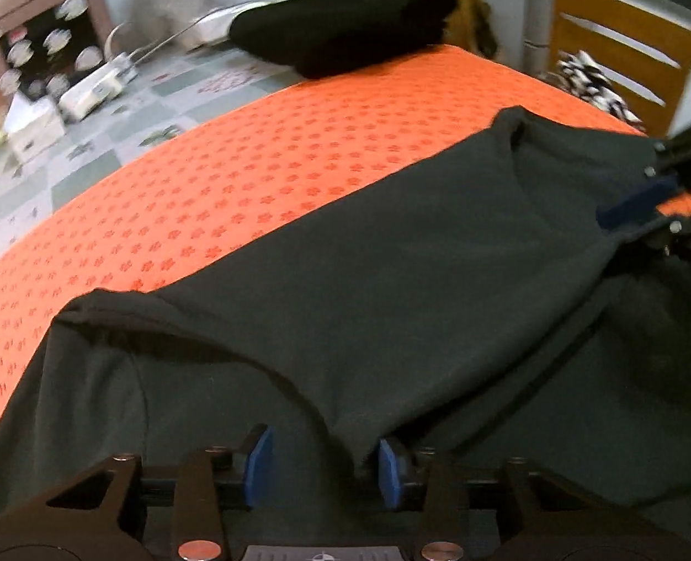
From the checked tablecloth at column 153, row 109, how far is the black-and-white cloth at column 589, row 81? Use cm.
86cm or so.

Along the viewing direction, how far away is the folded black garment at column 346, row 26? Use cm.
43cm or so.

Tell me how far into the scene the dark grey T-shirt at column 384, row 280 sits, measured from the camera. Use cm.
I'd estimate 24cm.

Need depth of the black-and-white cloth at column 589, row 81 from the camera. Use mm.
724mm from the camera.

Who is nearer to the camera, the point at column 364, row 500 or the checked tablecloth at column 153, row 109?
Going with the point at column 364, row 500.

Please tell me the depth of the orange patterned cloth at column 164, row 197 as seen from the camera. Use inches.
I'd estimate 14in.

